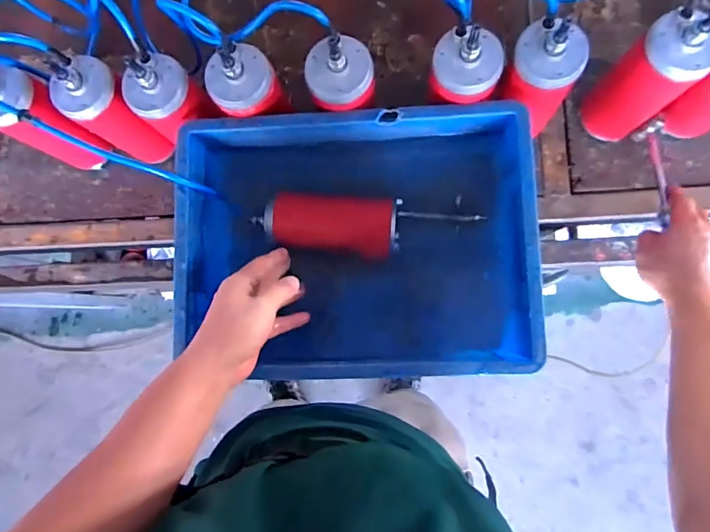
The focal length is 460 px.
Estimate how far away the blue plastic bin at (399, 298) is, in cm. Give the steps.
Edges: (174, 240), (539, 240)
True size ≈ 45.1 cm
Size in pixels = 539 - 174 = 365 px
Distance = focal length · true size / size in pixels = 460 · 45.1 / 365 = 56.8 cm
